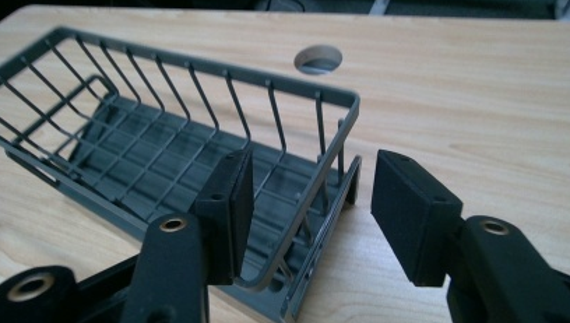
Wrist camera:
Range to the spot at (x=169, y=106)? Somewhere near 30.8 centimetres.
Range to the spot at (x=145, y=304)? Somewhere near 4.9 centimetres.
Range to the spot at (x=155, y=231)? Somewhere near 6.8 centimetres.
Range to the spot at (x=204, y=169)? Somewhere near 23.2 centimetres.
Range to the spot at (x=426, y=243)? Somewhere near 7.5 centimetres.
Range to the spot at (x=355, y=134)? Somewhere near 24.6 centimetres.
